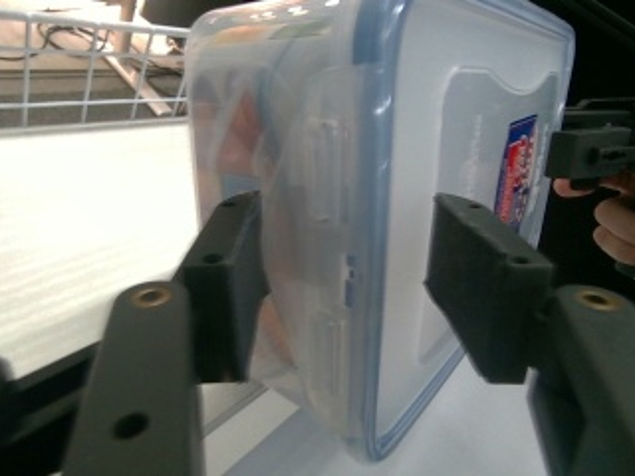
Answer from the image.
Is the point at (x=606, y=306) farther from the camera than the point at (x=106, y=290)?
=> No
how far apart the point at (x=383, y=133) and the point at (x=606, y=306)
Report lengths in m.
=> Approximately 0.055m
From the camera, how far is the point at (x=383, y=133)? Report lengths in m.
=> Approximately 0.097m
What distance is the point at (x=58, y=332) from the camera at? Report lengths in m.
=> Approximately 0.326m
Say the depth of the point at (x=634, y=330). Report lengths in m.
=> Approximately 0.065m
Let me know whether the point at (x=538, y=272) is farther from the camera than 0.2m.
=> No
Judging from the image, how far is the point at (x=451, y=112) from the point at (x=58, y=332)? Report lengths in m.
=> Approximately 0.324m
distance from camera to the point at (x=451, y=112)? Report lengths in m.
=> Approximately 0.141m
